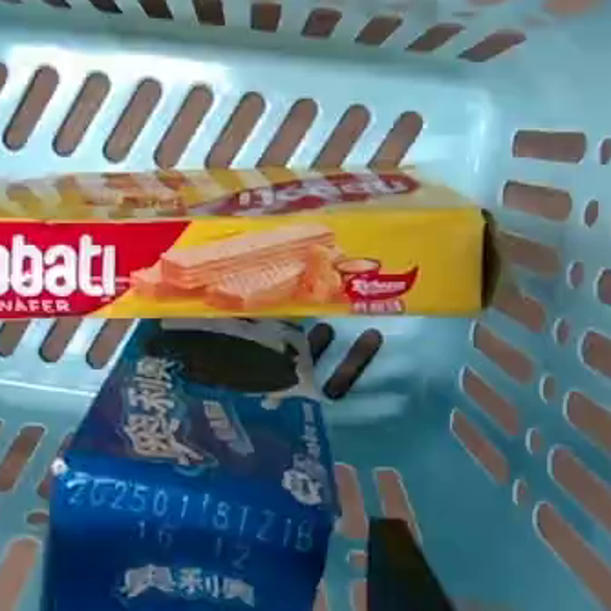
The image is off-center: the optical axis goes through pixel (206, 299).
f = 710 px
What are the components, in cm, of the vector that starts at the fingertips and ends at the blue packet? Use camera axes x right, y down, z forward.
[0.5, 0.3, -0.8]
